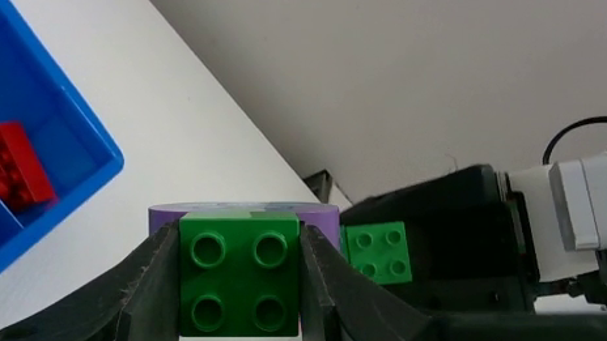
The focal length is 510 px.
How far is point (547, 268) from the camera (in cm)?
24.9
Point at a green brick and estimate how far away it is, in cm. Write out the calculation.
Position in the image: (240, 258)
Edges: (239, 212), (239, 335)
Span in the image = 335 − 212 = 123 px
Physical span ≈ 3.2 cm
Depth = focal length × physical span ÷ span in the image = 510 × 3.2 ÷ 123 = 13.3 cm
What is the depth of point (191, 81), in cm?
65.1
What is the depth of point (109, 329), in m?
0.07
